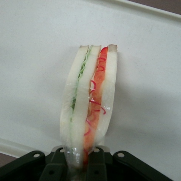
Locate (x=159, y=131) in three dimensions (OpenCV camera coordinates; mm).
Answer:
(105, 62, 216)

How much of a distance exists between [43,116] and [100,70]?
0.134 m

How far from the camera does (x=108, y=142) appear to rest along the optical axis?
9.05 inches

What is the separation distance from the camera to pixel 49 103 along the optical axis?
9.00 inches

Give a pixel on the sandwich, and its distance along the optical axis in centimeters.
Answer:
[88,101], 12.9 centimeters

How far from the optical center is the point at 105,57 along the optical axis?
16.7cm

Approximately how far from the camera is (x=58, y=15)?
20.0 cm

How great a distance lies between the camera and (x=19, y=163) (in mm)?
102

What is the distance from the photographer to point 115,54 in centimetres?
16.9

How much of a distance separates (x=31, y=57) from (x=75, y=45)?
67 millimetres

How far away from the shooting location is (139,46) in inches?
7.69

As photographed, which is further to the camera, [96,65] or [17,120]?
[17,120]

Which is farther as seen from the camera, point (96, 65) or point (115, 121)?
point (115, 121)

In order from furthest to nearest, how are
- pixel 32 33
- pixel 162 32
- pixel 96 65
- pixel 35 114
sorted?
pixel 35 114 > pixel 32 33 > pixel 162 32 > pixel 96 65

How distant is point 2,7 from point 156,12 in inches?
8.16

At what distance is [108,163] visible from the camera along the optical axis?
0.352ft

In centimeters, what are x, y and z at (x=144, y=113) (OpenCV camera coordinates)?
(8.0, 3.4, 21.3)

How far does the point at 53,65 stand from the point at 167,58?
159mm
